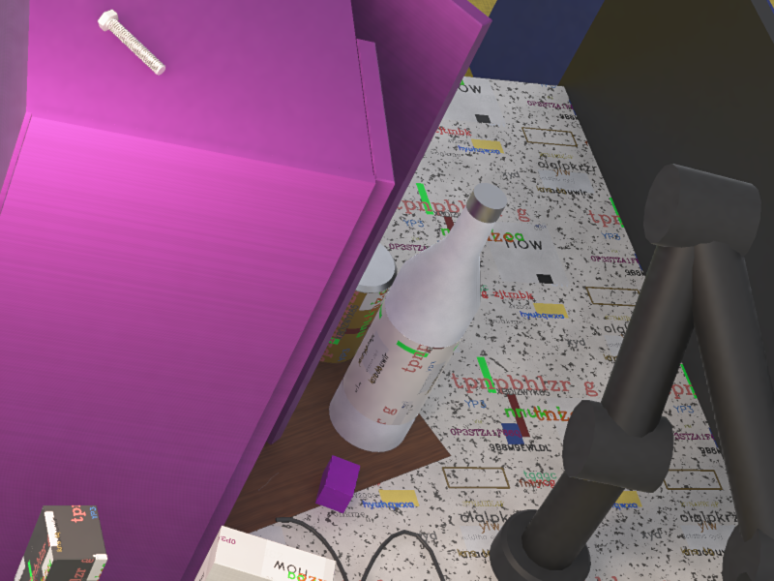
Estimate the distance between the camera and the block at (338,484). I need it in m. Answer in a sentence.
The block at (338,484) sits 1.80 m from the camera.
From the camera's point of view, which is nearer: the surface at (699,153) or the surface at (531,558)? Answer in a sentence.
In the comparison between the surface at (699,153) and the surface at (531,558), the closer to the camera is the surface at (531,558).
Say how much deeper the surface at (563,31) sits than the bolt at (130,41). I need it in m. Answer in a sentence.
Relative to the bolt at (130,41), the surface at (563,31) is further back by 2.16 m.
